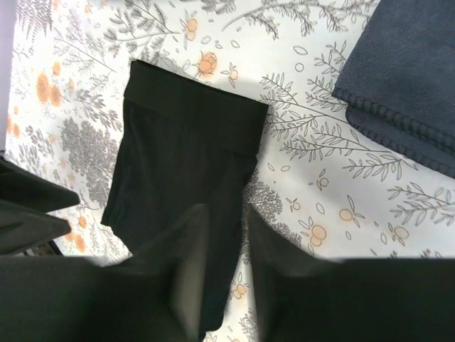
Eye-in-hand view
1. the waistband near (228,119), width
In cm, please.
To grasp the waistband near (228,119), the gripper must open about 3.6 centimetres.
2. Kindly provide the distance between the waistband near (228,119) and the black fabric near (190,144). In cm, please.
The direct distance between the waistband near (228,119) and the black fabric near (190,144) works out to 5.1 centimetres.
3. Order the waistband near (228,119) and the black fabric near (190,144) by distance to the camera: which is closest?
From the camera's viewpoint, the closer of the waistband near (228,119) and the black fabric near (190,144) is the waistband.
